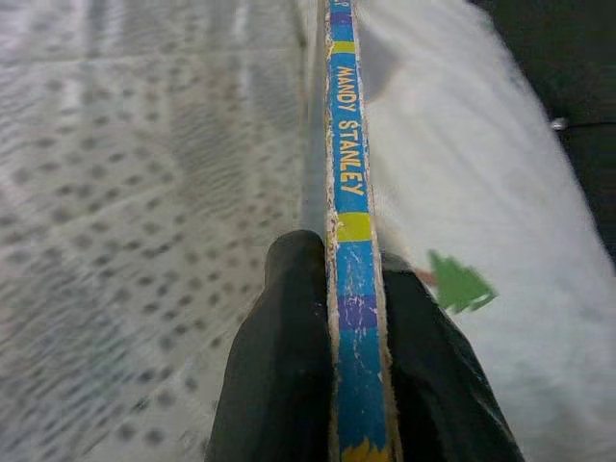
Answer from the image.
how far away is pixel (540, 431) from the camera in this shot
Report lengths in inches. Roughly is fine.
10
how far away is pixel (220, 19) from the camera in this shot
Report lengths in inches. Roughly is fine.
16
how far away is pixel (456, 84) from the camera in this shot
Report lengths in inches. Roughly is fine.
13
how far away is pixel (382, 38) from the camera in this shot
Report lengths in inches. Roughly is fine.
14
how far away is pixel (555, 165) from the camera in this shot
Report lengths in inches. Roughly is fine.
13
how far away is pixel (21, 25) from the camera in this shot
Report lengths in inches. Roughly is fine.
10
